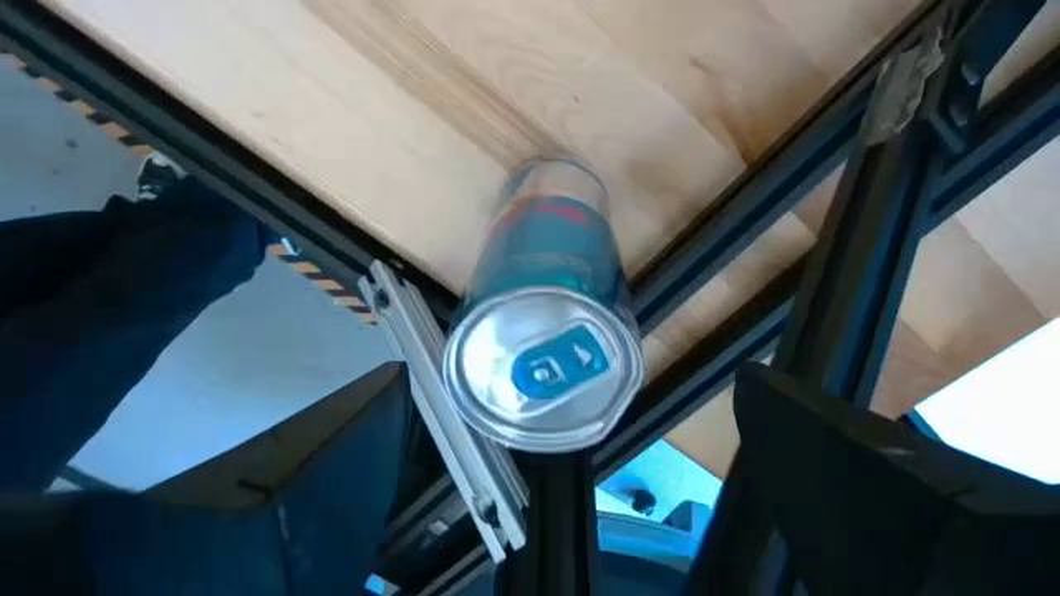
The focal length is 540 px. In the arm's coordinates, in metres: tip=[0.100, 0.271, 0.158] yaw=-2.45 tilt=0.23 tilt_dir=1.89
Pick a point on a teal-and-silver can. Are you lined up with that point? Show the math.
Teal-and-silver can: at (547, 338)
Where the gripper would land: (581, 320)
Gap right in the picture ≈ -0.008 m
Gap up in the picture ≈ -0.005 m
Picture right, in the arm's axes = (cos(yaw), sin(yaw)) = (cos(-2.45), sin(-2.45)) = (-0.770, -0.638)
Picture up, in the arm's axes = (-sin(yaw), cos(yaw)) = (0.638, -0.770)
Move = gap right × picture right + gap up × picture up = -0.008 × (-0.770, -0.638) + (-0.005) × (0.638, -0.770) = (0.003, 0.009) m
Goal = tip + move = (0.100, 0.271) + (0.003, 0.009) = (0.103, 0.280) m
Distance to move = √(0.003² + 0.009²) = 0.009 m
Lined up (within 0.02 m)? 0.009 < 0.02, so yes
